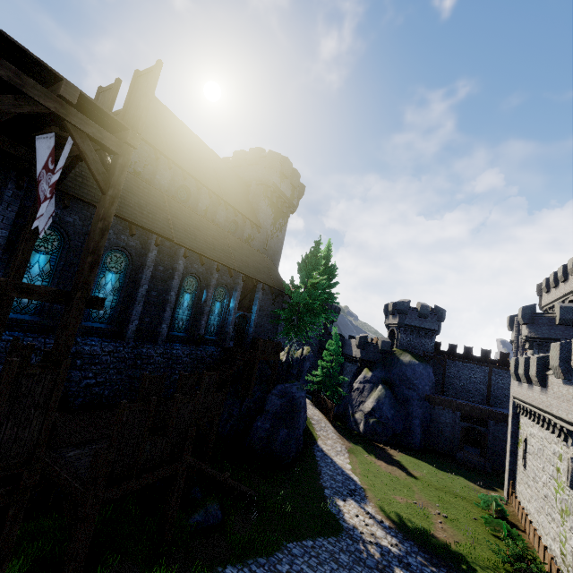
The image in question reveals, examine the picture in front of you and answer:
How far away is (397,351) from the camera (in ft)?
129

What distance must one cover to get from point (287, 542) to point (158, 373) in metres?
10.4

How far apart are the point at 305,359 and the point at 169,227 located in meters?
18.7

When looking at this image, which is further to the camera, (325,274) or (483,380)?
(483,380)

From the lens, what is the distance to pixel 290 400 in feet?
73.8

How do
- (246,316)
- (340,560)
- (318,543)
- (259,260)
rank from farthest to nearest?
(259,260) → (246,316) → (318,543) → (340,560)

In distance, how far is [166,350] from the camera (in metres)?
16.9

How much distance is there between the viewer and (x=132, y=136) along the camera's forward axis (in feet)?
23.9

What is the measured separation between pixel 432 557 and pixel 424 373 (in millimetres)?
23087

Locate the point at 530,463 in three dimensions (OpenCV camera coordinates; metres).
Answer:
(17.31, 12.55, 20.33)

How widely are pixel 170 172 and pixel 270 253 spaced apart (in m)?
14.5

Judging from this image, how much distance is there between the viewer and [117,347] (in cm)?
1429

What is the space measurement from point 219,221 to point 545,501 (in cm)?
2900

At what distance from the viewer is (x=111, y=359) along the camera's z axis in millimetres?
13953

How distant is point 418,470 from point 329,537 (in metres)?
15.2

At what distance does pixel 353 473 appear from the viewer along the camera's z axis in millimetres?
23219

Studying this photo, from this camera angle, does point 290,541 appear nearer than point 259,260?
Yes

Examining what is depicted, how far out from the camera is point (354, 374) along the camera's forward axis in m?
41.6

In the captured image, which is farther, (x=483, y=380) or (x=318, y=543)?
(x=483, y=380)

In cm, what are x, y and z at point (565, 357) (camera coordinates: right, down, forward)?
(1401, 358, 1439)

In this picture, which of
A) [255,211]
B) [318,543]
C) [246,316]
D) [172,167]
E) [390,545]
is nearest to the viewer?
[318,543]

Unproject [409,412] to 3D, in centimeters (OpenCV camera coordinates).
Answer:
(1448, 1479, 3369)

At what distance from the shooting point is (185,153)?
21.8 metres
